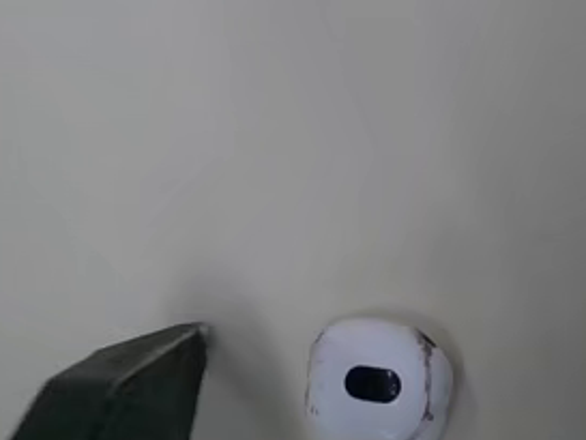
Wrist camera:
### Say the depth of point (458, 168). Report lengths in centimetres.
about 9.3 centimetres

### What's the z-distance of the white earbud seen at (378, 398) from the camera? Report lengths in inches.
about 3.8 inches

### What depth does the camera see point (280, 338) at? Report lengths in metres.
about 0.103 metres

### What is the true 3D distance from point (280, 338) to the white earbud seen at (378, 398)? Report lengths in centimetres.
about 1.5 centimetres

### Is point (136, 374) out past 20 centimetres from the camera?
no

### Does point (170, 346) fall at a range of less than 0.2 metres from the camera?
yes

